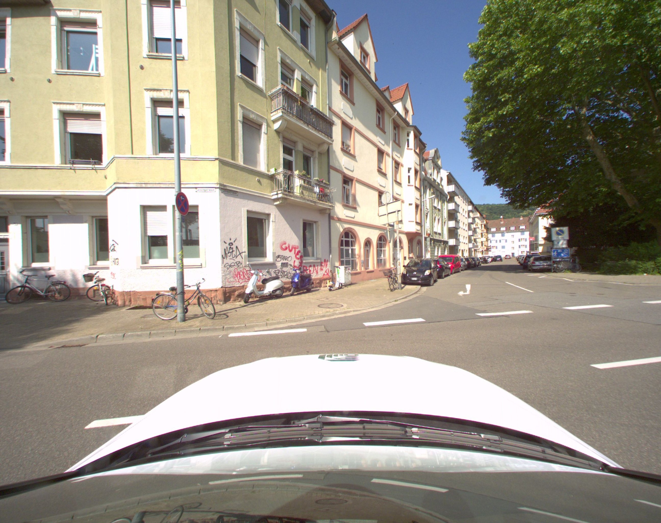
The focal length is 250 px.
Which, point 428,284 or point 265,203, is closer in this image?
point 265,203

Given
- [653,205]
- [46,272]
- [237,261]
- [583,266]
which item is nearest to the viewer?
[237,261]

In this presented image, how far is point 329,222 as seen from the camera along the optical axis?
13804mm

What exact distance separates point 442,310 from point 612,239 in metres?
24.6

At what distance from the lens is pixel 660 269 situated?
1477 centimetres

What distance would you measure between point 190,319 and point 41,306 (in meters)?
6.89

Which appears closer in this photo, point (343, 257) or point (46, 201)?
point (46, 201)

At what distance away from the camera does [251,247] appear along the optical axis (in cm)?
1007

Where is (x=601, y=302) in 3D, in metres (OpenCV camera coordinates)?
(8.17, 1.29, 7.57)

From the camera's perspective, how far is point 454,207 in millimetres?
38132

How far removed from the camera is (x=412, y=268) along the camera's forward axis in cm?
1404

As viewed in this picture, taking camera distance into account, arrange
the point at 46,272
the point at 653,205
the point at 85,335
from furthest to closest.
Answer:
1. the point at 653,205
2. the point at 46,272
3. the point at 85,335

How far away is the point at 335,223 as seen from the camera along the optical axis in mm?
14276

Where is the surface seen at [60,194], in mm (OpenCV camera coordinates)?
(-10239, -2406, 9216)

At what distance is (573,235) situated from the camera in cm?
2224

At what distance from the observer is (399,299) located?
9650 millimetres

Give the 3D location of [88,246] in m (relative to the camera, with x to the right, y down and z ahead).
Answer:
(-10.08, -0.56, 10.11)

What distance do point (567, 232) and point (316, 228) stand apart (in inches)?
793

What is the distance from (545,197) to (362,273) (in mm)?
19663

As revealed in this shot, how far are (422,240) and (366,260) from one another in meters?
12.1

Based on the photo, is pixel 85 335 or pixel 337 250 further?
pixel 337 250

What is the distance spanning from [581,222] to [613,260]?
949cm

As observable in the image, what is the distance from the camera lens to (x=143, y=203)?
8.53m
